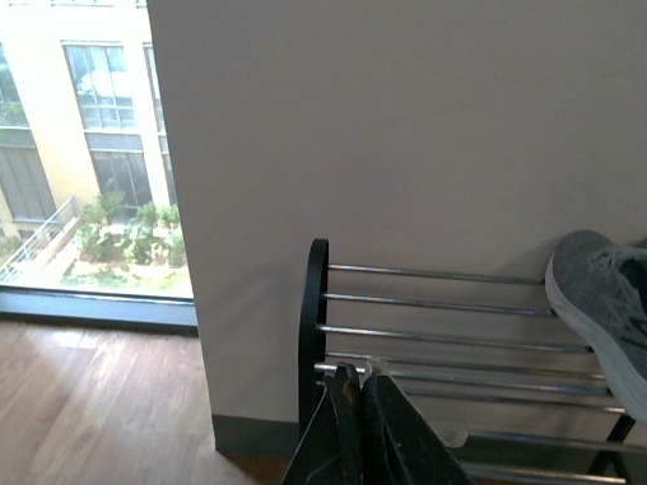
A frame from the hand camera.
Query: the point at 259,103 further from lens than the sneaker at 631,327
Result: Yep
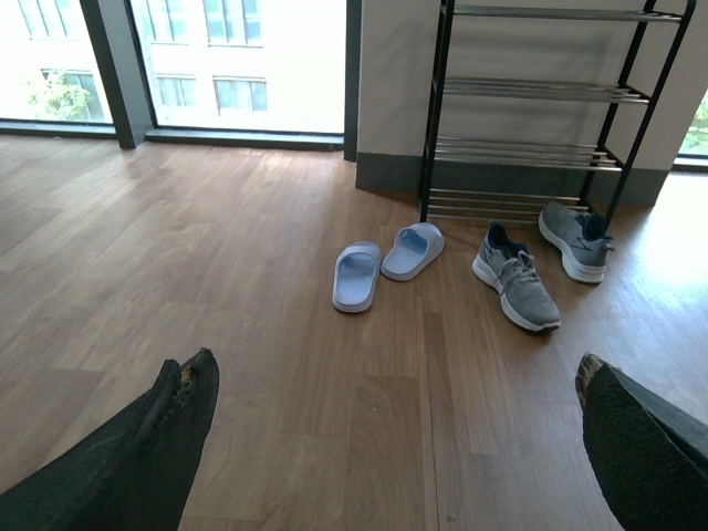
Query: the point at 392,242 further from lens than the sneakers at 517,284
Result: Yep
